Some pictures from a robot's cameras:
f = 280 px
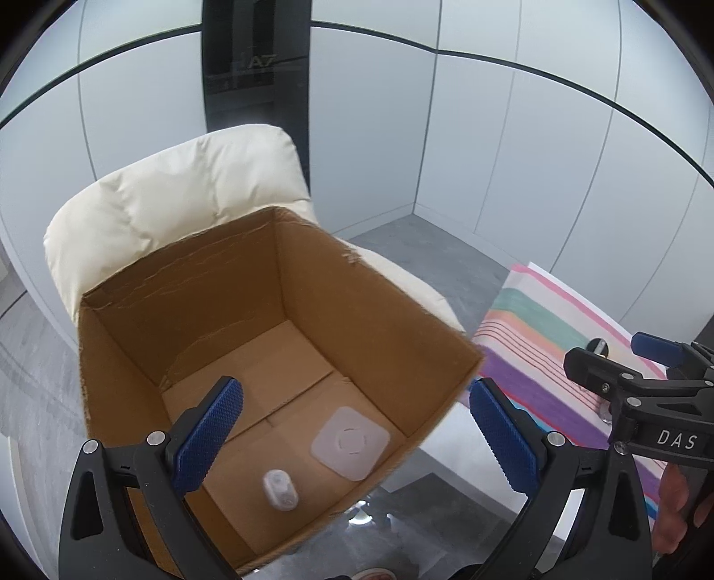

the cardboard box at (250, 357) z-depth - 405 mm
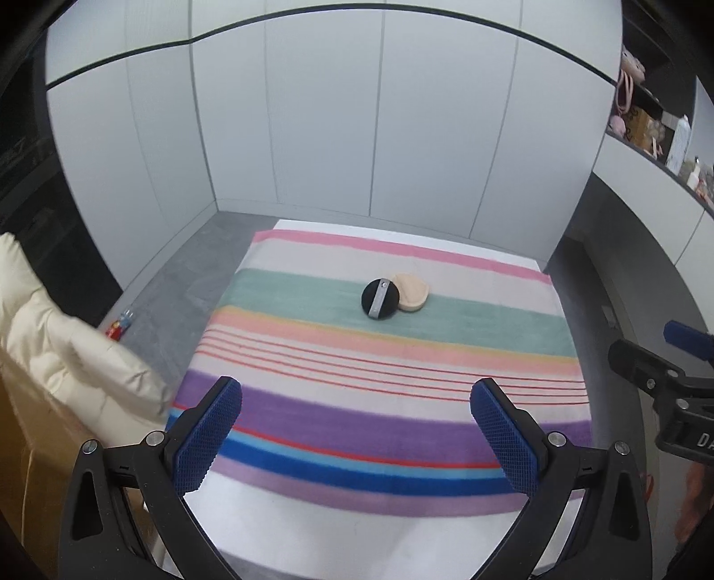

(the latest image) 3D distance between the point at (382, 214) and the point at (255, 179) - 650 mm
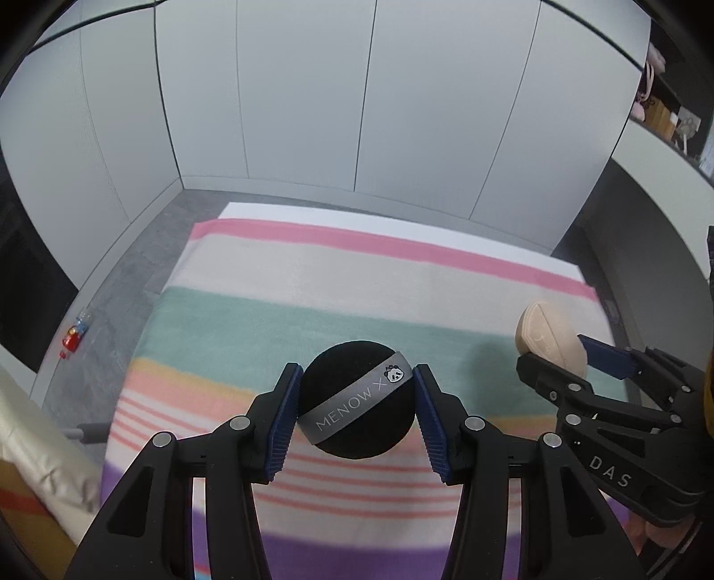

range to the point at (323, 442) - 103 mm
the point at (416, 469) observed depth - 171 mm
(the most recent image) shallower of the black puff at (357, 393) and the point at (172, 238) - the black puff at (357, 393)
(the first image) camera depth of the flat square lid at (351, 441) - 306 mm
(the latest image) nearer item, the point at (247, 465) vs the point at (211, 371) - the point at (247, 465)
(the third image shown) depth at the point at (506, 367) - 225 mm
